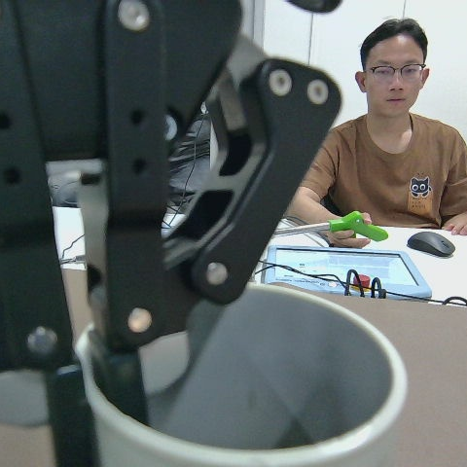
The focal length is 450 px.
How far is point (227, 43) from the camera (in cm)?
9.3
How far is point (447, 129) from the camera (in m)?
1.390
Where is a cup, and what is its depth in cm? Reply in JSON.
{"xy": [277, 378], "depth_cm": 15.5}
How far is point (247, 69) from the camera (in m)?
0.104
